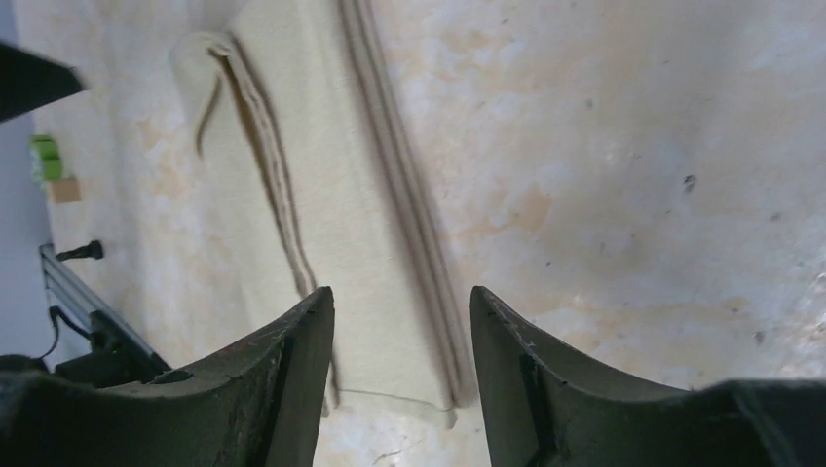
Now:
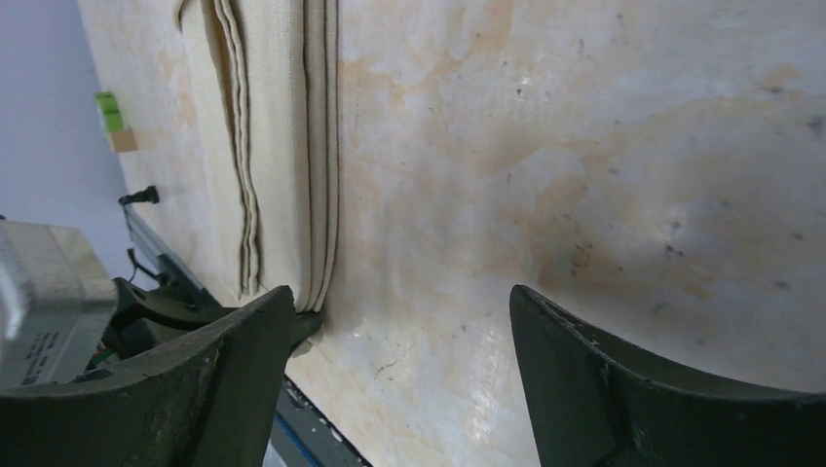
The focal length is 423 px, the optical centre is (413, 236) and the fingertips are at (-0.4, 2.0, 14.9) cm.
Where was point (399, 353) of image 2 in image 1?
[406, 444]
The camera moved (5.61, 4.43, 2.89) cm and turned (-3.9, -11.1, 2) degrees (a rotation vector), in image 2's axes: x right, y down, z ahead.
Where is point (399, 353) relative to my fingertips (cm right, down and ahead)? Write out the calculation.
Same point in image 1: (406, 444)
Lens distortion: small
Corrected for the turn = (406, 444) rotated by (3.9, 11.1, -2) degrees = (494, 411)
Shift in x = 494 − 399 = 95 px
Pixels from centre = 494 − 413 = 81 px
Depth = (focal length × move right − pixels from centre × move ahead) ÷ shift = (423 × 5.61 − 81 × 2.89) ÷ 95 = (2373.03 − 234.09) ÷ 95 = 2138.94 ÷ 95 = 22.5 cm
Right of the camera = (x − centre x) × depth ÷ focal length = (399 − 413) × 22.5 ÷ 423 = -0.7 cm
Down from the camera = (y − centre y) × depth ÷ focal length = (353 − 236) × 22.5 ÷ 423 = 6.2 cm
From the fingertips = (right, down, depth) − fingertips = (-0.7, 6.2, 22.5) − (-0.4, 2.0, 14.9) = (-0.3, 4.2, 7.6) cm
Between the fingers? no
